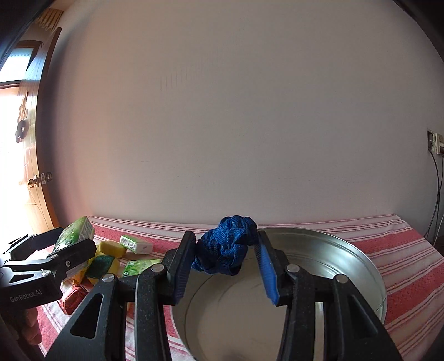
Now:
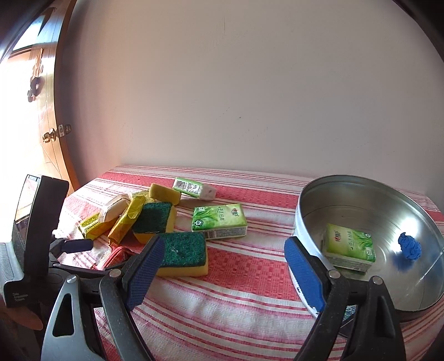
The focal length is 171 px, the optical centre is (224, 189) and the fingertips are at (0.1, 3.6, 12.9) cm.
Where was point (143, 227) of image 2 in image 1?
[92, 273]
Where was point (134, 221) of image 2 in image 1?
[86, 268]
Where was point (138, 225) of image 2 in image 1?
[89, 272]
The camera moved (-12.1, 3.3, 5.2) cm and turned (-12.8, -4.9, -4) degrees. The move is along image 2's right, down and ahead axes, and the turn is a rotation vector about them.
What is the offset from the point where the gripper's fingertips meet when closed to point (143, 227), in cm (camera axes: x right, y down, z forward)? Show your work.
In image 1: (92, 273)
Lens distortion: too large to triangulate
Estimated depth ≈ 21.3 cm
Right of the camera ≈ -11.1 cm
Down from the camera ≈ 5.2 cm
Offset = (right, down, depth) - fingertips = (-11.1, 5.2, 21.3) - (0.1, 3.6, 12.9) = (-11.2, 1.6, 8.4) cm
Is that point where the fingertips would close? no
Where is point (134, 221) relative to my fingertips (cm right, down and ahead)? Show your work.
In image 1: (86, 268)
Lens distortion: too large to triangulate
Estimated depth ≈ 20.8 cm
Right of the camera ≈ -12.2 cm
Down from the camera ≈ 4.4 cm
Offset = (right, down, depth) - fingertips = (-12.2, 4.4, 20.8) - (0.1, 3.6, 12.9) = (-12.3, 0.8, 7.9) cm
Is that point where the fingertips would close? no
